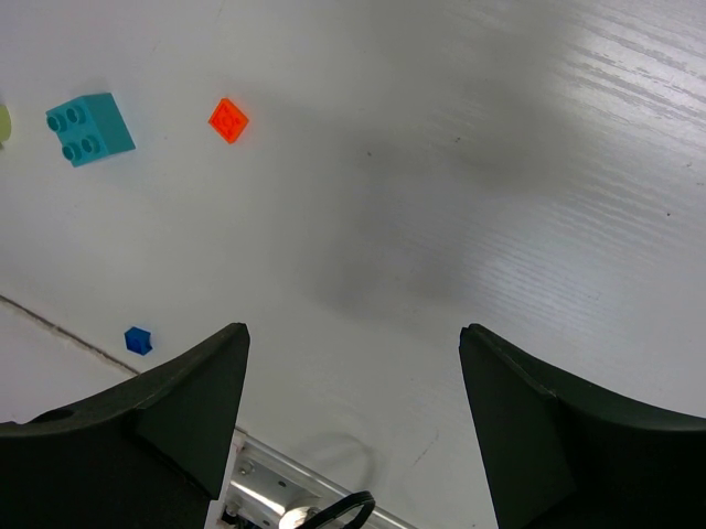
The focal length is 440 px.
Query: What's the range from the camera to pixel column 344, row 191 in millimetres? Digits only.
Result: 215
Query: camera to pixel column 87, row 65 distance pls
(Unit: millimetres) Digits only.
Result: 234
Query: Which object lies further away from the lens, pixel column 253, row 88 or pixel column 331, row 423?
Result: pixel column 331, row 423
Query: How far is pixel column 498, row 293 to pixel column 344, row 191 in millimetres? Digits only.
Result: 90
Query: I want to know how far pixel column 498, row 293 is from the camera. (Unit: millimetres) Digits only.
Result: 212
Query: Give the 3D distance separating pixel column 331, row 423 and pixel column 606, row 359. (Unit: millimetres) Digits only.
Result: 172
Query: Answer this for the image: pixel column 563, row 41 closer to the camera than pixel column 606, row 359? Reply YES or NO.
Result: YES
